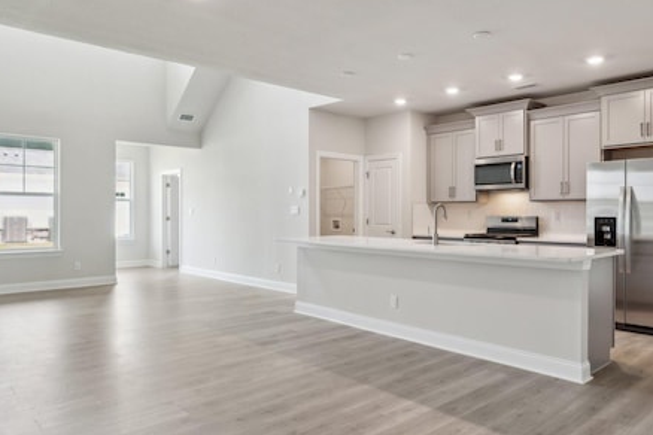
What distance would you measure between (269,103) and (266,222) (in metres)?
1.89

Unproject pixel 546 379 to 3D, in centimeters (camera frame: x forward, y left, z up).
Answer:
(337, -159, -117)

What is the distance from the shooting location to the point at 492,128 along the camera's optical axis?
615cm

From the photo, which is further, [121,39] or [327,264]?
[327,264]

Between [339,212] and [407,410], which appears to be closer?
[407,410]

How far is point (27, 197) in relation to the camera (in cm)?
776

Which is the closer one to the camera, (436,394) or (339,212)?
(436,394)

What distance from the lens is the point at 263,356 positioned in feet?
13.4

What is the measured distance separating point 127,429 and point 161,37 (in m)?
2.99

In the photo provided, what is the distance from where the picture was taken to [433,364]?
3.77 m

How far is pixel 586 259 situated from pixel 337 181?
6327 millimetres

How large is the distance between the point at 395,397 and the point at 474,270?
135cm

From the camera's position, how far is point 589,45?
3991mm

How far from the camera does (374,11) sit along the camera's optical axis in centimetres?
344

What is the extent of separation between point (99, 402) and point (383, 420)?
181cm

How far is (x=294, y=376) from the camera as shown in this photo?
11.8 ft

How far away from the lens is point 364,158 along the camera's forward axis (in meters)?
7.52

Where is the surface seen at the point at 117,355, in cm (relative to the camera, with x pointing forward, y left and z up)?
(422, 174, -115)

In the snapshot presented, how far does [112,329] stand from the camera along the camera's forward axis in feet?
16.8

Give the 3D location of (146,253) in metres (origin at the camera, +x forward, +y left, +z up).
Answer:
(11.24, 4.00, -0.81)

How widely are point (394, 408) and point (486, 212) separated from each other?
4.30 m

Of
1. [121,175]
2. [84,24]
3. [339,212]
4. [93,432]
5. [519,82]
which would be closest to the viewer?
[93,432]

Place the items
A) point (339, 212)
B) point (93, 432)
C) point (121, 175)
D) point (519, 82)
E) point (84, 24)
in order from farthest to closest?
1. point (121, 175)
2. point (339, 212)
3. point (519, 82)
4. point (84, 24)
5. point (93, 432)
